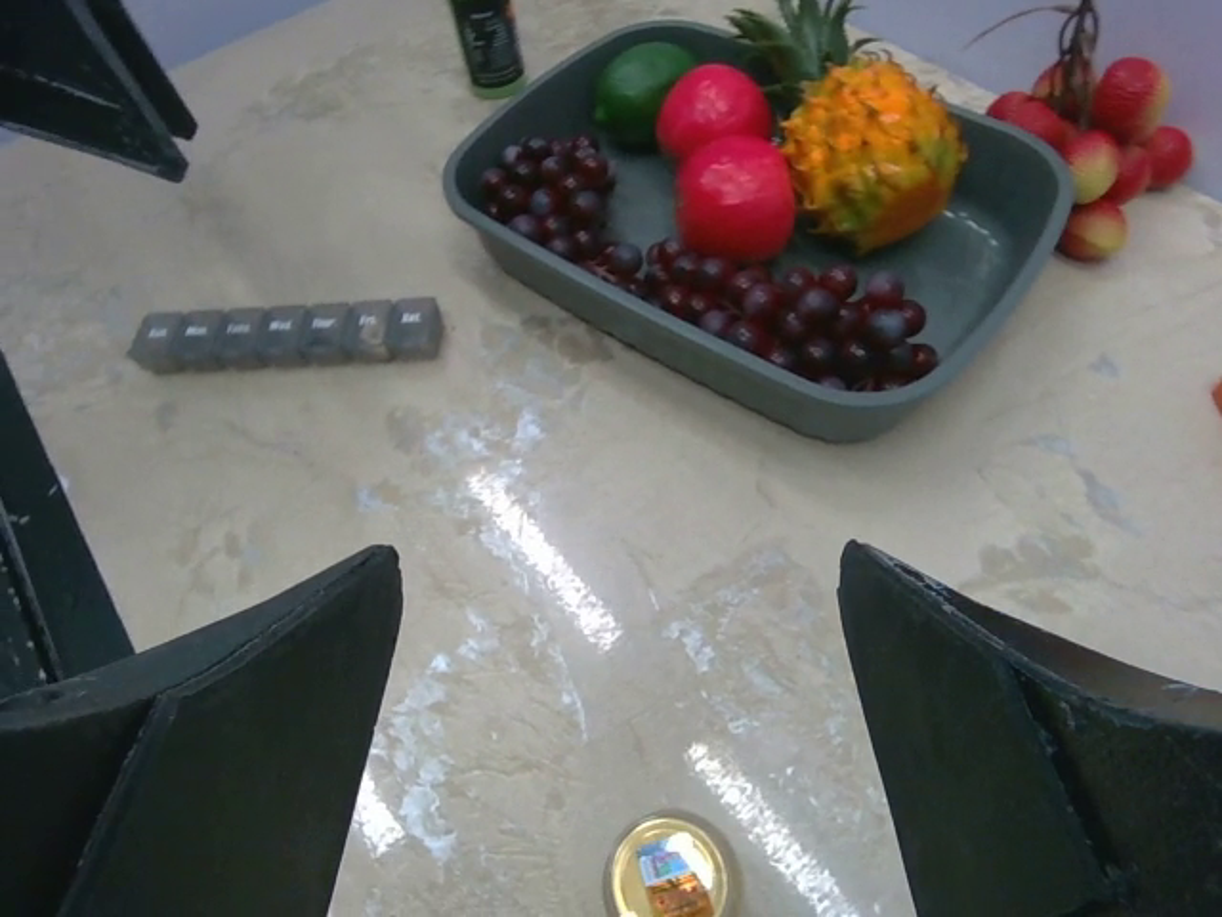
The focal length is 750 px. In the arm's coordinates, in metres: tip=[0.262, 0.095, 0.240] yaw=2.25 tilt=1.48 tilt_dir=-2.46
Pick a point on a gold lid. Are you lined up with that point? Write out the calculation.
Gold lid: at (697, 870)
Spot straight below the gripper: (663, 796)
Offset right in the image ≈ 0.013 m
Offset up in the image ≈ -0.040 m
Image right, in the arm's axes = (cos(yaw), sin(yaw)) = (cos(2.25), sin(2.25)) = (-0.628, 0.778)
Image up, in the arm's axes = (-sin(yaw), cos(yaw)) = (-0.778, -0.628)
Move = offset right · image right + offset up · image up = 0.013 · (-0.628, 0.778) + (-0.040) · (-0.778, -0.628) = (0.023, 0.035) m
Target = tip + move = (0.262, 0.095) + (0.023, 0.035) = (0.285, 0.130) m
Length of the move = √(0.023² + 0.035²) = 0.042 m
Lined up (within 0.02 m)? 0.042 ≥ 0.02, so no
